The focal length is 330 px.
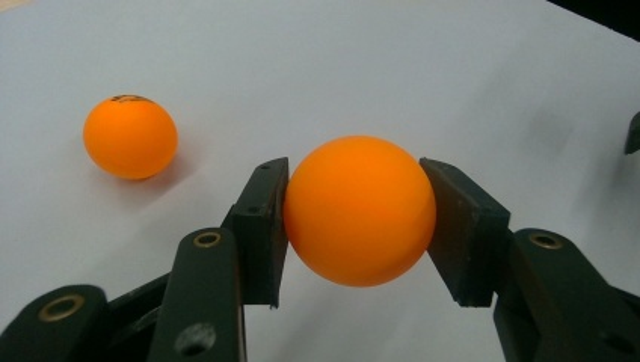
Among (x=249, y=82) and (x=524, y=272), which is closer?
(x=524, y=272)

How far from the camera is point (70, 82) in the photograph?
197 millimetres

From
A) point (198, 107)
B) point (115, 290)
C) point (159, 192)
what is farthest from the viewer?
point (198, 107)

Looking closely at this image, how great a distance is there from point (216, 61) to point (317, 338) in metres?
0.186

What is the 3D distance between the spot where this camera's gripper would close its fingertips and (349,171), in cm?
2.9

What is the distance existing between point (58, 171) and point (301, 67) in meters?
0.158

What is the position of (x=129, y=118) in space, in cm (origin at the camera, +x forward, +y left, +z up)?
(14.5, 8.5, 2.8)

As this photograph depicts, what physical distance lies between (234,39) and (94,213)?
0.498 ft

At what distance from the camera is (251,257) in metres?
0.077

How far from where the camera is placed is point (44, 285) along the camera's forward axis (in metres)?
0.138

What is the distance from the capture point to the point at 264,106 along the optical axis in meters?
0.209

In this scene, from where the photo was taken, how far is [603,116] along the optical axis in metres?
0.254

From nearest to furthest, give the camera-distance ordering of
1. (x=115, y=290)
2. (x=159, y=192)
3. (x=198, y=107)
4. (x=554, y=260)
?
(x=554, y=260)
(x=115, y=290)
(x=159, y=192)
(x=198, y=107)

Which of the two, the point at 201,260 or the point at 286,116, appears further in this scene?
the point at 286,116

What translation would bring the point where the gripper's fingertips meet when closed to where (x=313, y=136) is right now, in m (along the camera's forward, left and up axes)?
(0.090, 0.014, 0.029)

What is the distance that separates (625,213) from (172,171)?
0.904 ft

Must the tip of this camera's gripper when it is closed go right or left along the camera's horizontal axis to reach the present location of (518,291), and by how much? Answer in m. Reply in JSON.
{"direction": "right", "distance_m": 0.032}

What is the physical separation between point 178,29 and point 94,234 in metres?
0.160

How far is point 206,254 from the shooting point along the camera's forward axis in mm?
67

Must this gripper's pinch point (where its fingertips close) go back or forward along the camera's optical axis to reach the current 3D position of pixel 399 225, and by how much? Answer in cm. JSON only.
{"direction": "back", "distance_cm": 3.1}

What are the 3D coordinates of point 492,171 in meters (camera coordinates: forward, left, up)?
(0.209, -0.111, 0.006)

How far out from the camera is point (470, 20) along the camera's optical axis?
301 millimetres

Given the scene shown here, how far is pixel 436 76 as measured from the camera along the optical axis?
25.2 cm

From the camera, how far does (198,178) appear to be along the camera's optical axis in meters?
0.175

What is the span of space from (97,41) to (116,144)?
0.403 ft

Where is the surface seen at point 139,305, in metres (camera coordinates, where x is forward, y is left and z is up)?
(0.066, 0.037, -0.025)

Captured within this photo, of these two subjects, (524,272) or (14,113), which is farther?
(14,113)
